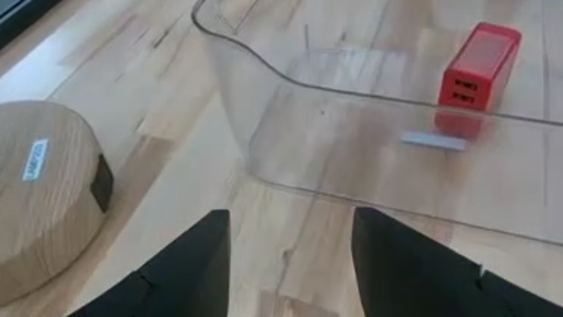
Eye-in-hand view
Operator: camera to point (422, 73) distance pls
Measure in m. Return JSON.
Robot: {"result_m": 0.370}
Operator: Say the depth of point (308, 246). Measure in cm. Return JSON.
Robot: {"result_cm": 27.4}
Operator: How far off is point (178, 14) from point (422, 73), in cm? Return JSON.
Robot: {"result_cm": 23.7}
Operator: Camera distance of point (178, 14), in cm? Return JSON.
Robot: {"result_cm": 46.5}
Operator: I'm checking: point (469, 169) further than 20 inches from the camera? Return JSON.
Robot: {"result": false}
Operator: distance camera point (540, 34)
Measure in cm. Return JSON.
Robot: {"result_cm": 39.4}
